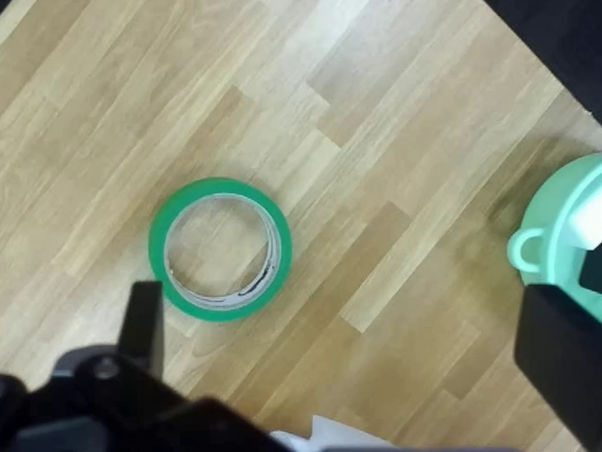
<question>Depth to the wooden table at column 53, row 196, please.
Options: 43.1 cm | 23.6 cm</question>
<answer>43.1 cm</answer>
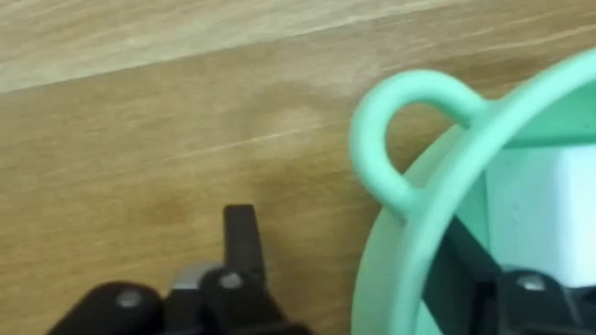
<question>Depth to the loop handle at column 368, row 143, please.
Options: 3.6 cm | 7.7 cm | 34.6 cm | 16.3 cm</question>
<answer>16.3 cm</answer>
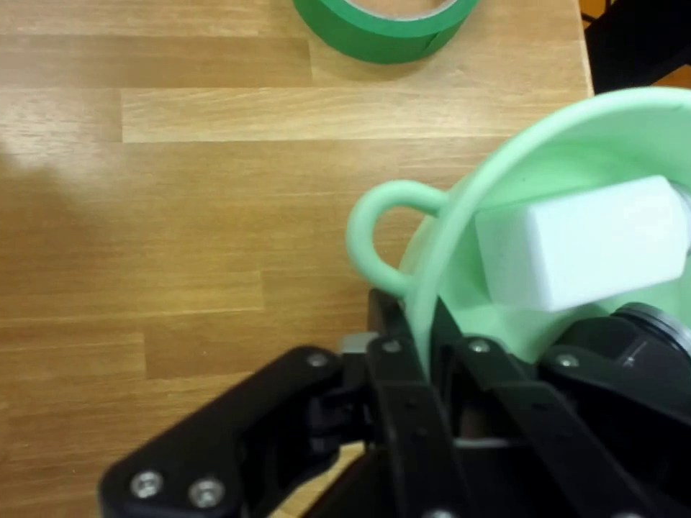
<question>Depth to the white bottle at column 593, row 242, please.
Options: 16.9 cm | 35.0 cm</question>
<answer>16.9 cm</answer>
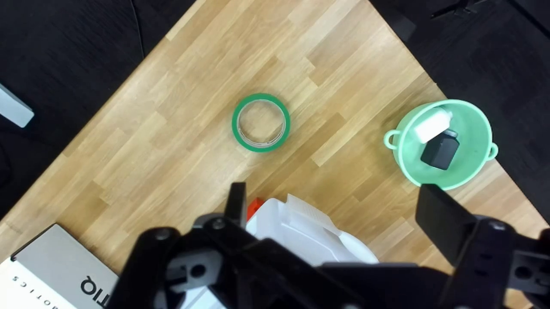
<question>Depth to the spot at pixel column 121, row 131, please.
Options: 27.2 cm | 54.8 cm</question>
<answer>54.8 cm</answer>
